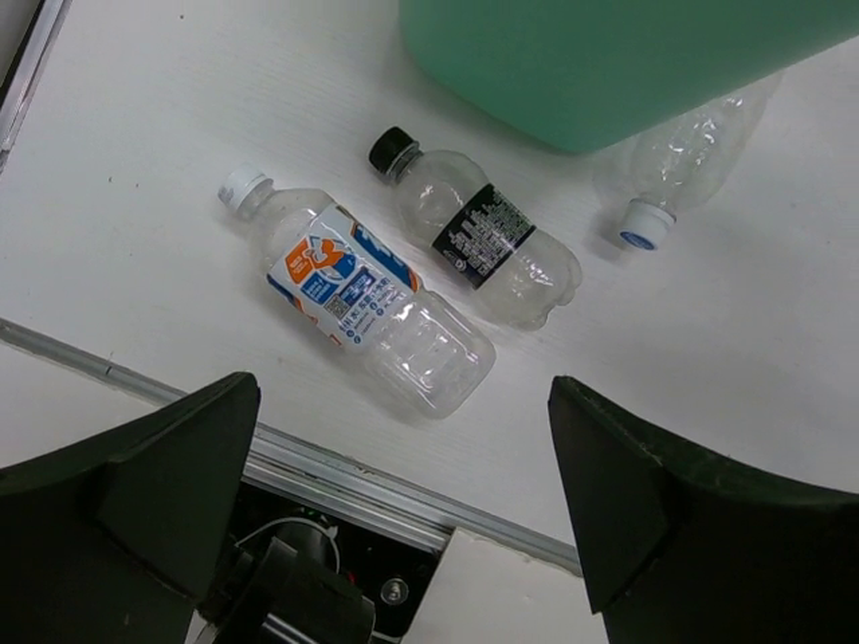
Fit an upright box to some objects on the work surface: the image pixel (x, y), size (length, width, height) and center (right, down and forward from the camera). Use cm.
- clear plastic bottle: [304, 243]; [18.9, 6.2, 6.3]; [-4.9, -2.3, 33.3] cm
- clear plastic bottle: [518, 273]; [15.0, 5.7, 6.0]; [2.2, -6.1, 34.0] cm

